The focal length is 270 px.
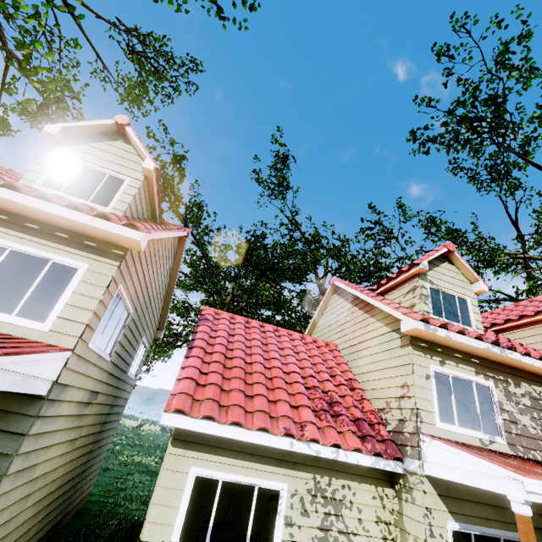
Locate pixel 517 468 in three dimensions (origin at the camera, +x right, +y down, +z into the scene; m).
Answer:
(3.92, 3.14, 4.30)

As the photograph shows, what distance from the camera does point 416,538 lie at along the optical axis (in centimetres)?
523

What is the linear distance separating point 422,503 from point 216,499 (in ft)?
13.2

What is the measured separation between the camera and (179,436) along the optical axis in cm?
535

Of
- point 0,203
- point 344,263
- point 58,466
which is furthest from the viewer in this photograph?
point 344,263

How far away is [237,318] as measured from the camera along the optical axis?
383 inches

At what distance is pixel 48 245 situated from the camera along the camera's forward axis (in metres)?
5.33

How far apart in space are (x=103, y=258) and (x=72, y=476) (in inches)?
233

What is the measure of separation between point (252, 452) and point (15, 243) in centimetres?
622

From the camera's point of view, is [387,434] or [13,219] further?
[387,434]

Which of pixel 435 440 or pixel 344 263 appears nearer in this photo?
pixel 435 440

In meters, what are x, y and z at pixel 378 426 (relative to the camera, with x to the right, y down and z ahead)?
(2.65, 3.81, 6.65)

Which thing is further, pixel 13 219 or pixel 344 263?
pixel 344 263

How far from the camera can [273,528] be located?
521 centimetres

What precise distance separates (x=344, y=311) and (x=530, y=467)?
21.0ft

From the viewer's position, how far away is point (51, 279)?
5129mm

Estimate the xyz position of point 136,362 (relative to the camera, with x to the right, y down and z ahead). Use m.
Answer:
(-5.31, 3.60, 10.72)

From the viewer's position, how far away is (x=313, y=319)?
1283 centimetres

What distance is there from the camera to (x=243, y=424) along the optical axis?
5281 mm

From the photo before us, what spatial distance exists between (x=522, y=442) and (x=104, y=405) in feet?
36.2

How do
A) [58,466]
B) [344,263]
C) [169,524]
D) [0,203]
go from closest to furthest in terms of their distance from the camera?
1. [169,524]
2. [0,203]
3. [58,466]
4. [344,263]

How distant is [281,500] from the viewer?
540 cm

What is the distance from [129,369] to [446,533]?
32.4 ft
